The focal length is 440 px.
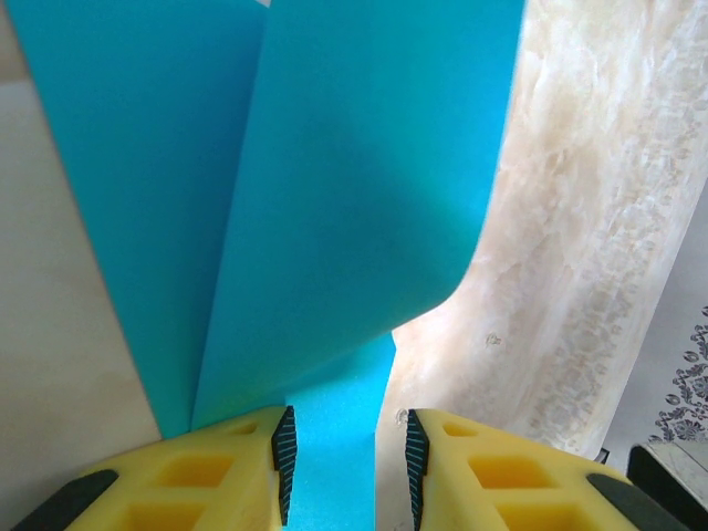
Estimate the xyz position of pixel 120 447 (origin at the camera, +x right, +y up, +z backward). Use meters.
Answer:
(-0.036, -0.029, -0.069)

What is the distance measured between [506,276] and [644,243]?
0.770 ft

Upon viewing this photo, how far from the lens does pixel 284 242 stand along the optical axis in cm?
6.5

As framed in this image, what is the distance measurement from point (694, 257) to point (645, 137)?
401 mm

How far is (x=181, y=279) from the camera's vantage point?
0.067 metres

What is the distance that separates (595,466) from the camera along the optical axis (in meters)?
0.066

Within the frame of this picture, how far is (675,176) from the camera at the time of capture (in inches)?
12.95

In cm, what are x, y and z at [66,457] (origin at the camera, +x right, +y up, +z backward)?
(-4.1, -2.8, -6.3)

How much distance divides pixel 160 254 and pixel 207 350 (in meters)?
0.019

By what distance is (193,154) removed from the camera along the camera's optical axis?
6.3 cm

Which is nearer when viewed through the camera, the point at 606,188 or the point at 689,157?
the point at 606,188

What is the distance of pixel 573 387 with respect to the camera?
0.300m

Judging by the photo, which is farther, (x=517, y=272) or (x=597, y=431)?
(x=597, y=431)

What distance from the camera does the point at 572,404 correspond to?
0.315m

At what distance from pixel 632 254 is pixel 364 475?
11.06 inches

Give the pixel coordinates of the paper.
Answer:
(354, 199)

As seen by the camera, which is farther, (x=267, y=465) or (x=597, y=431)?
(x=597, y=431)

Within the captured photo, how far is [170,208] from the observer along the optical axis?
6.3 cm
